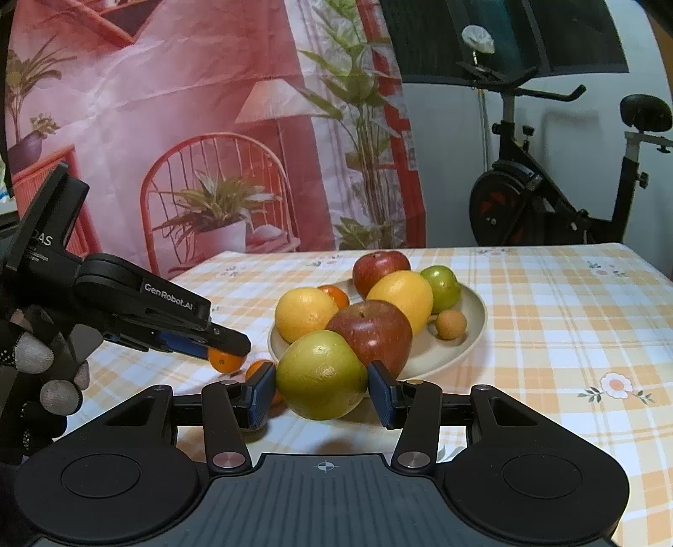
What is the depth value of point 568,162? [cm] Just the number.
97.1
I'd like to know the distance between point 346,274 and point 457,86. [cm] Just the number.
149.0
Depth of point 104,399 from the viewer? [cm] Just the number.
26.3
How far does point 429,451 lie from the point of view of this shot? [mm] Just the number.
60
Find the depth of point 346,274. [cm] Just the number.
46.0
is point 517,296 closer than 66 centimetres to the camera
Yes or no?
Yes
